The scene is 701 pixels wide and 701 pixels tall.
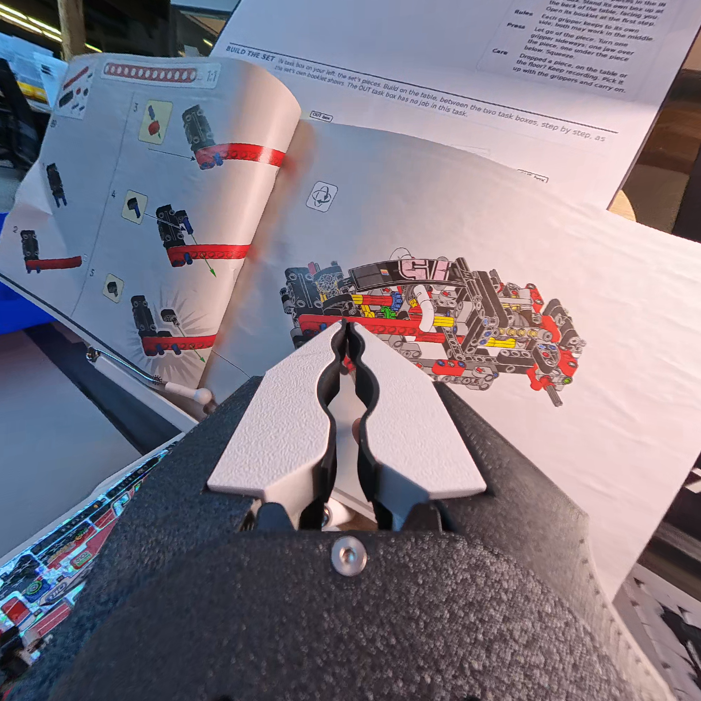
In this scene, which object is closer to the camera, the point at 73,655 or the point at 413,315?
the point at 73,655

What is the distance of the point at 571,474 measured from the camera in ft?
0.45

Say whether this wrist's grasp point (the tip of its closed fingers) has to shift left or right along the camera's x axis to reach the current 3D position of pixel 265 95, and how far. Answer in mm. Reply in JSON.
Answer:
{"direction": "left", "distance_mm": 47}

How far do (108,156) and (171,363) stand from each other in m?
0.16

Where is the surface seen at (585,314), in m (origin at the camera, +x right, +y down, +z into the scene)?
(0.112, -0.017, 0.140)

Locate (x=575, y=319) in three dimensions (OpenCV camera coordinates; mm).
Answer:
(108, -15, 141)

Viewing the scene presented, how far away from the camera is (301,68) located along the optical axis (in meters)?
0.20

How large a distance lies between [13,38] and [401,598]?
5.60 m

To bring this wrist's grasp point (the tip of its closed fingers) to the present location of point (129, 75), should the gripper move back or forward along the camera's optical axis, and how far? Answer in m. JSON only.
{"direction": "forward", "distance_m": 0.045}

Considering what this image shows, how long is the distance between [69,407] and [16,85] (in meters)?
3.34

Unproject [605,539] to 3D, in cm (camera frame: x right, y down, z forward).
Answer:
(11.4, 8.5, 13.2)

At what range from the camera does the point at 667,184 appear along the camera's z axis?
1941 mm

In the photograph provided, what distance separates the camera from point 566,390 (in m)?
0.14

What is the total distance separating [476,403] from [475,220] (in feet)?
0.30

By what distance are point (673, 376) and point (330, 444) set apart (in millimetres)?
160

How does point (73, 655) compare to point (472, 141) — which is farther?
point (472, 141)

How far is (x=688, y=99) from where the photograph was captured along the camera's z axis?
1671 mm

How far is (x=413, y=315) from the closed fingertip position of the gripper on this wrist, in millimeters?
33

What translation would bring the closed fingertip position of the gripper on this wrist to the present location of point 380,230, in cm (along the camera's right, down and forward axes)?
(1.6, -5.0, 0.7)

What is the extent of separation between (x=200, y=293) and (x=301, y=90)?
0.15 metres

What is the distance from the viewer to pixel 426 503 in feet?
0.20

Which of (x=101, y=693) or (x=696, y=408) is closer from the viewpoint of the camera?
(x=101, y=693)

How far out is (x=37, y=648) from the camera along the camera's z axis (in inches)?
7.59

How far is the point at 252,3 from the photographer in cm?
21.7

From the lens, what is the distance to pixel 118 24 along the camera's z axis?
4772mm

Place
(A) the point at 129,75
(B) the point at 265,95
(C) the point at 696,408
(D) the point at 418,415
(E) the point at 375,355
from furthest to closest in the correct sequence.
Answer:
(A) the point at 129,75 → (B) the point at 265,95 → (C) the point at 696,408 → (E) the point at 375,355 → (D) the point at 418,415

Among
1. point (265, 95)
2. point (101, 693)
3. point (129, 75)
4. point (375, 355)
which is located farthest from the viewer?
point (129, 75)
